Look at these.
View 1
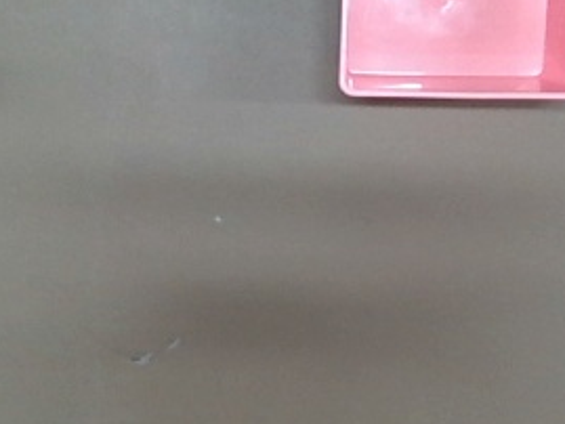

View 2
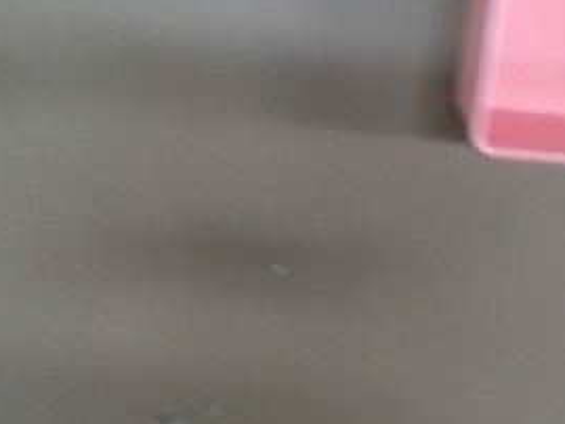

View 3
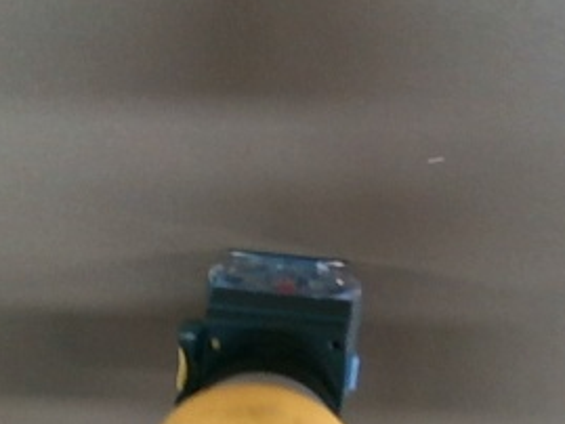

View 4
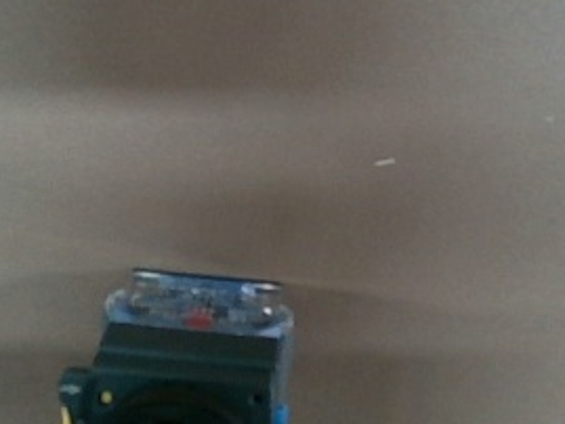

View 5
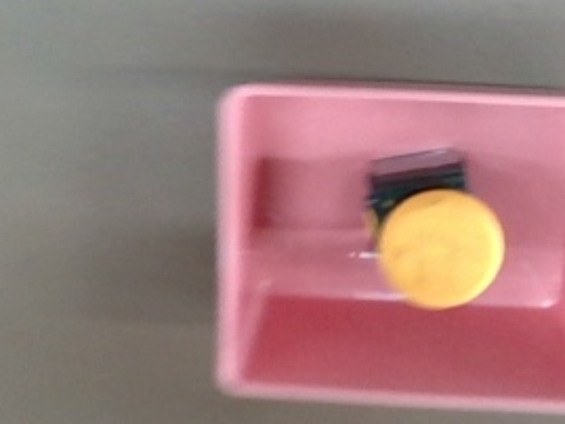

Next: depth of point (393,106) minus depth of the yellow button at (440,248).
65 mm.
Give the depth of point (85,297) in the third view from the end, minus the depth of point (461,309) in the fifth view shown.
-132 mm.
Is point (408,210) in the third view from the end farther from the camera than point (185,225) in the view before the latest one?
Yes.
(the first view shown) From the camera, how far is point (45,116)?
523 mm.
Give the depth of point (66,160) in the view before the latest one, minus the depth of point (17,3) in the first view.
-344 mm.
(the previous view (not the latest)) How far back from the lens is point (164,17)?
155 mm.
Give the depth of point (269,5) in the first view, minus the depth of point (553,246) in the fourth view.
340 mm.
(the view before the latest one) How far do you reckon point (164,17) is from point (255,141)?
30 mm.
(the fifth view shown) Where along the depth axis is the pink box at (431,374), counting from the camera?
301 mm.
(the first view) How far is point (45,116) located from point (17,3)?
74 mm.
